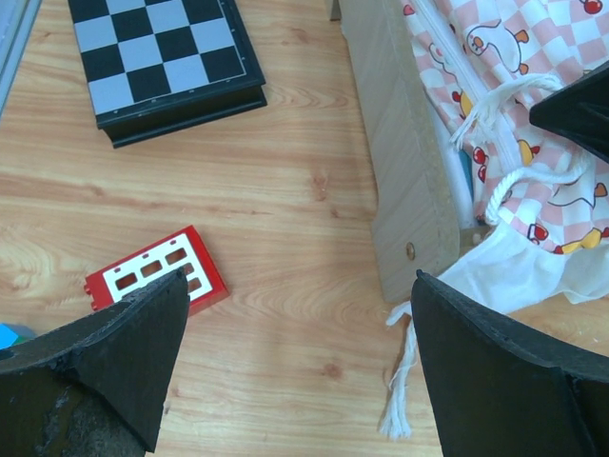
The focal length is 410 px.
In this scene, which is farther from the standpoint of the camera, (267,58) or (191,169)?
(267,58)

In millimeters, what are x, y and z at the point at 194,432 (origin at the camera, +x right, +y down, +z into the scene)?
(-89, 165, 328)

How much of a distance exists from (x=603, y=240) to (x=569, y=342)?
0.146 metres

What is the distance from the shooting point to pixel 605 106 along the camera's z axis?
22.1cm

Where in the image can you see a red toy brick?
(156, 270)

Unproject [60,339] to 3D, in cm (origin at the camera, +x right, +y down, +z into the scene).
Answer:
(-5.1, 2.3, 8.5)

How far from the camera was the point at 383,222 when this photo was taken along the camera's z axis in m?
0.339

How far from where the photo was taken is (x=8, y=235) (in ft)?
1.212

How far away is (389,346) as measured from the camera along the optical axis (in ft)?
1.168

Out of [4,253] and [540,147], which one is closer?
[540,147]

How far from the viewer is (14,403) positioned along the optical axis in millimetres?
58

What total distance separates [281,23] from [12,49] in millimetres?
290

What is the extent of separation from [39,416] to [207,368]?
0.296m

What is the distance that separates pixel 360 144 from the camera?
0.415 m

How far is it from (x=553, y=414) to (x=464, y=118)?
273 mm

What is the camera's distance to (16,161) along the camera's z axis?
15.44 inches

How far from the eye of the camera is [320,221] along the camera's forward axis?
388 millimetres

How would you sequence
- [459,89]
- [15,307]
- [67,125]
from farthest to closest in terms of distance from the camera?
[67,125], [15,307], [459,89]
